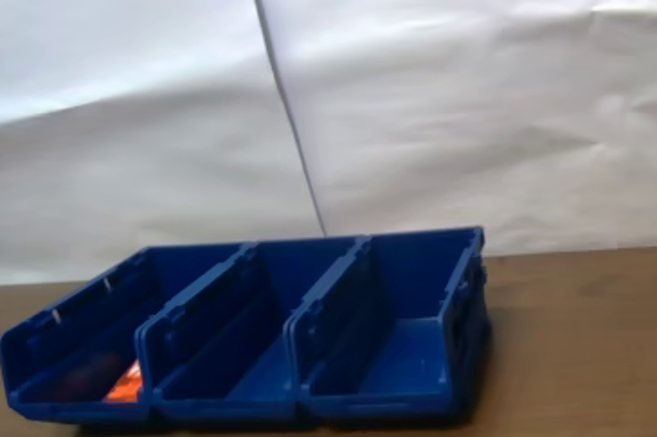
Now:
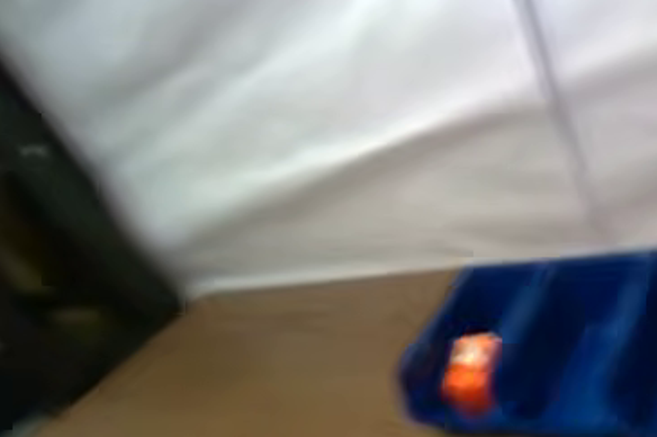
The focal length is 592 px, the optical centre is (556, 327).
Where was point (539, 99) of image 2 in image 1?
[264, 79]
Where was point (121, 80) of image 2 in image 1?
out of view
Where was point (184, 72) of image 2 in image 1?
out of view
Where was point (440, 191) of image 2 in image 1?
[133, 176]
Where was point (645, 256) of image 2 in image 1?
[363, 237]
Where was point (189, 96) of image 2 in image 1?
out of view
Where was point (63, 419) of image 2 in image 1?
out of view
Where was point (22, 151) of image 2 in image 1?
out of view
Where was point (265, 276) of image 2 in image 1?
out of view
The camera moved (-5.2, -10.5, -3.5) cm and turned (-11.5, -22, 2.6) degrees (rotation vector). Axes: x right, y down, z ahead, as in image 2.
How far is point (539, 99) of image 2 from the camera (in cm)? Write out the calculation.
Match in image 1: (264, 79)
Lens distortion: small
With the camera's turn undone = (264, 79) rotated by (11.5, 22, -2.6) degrees = (484, -29)
Parallax in y = -29 − 99 = -128 px
Pixels from centre = -29 − 327 = -356 px
Depth = (focal length × move down − pixels from centre × move ahead) ÷ parallax = (592 × (-10.5) − (-356) × (-3.5)) ÷ (-128) = (-6216 − 1246) ÷ (-128) = -7462 ÷ (-128) = 58.3 cm
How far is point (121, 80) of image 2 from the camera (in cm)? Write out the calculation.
Match in image 1: out of view, so can't triangulate
Depth by eye ≈ 75.3 cm
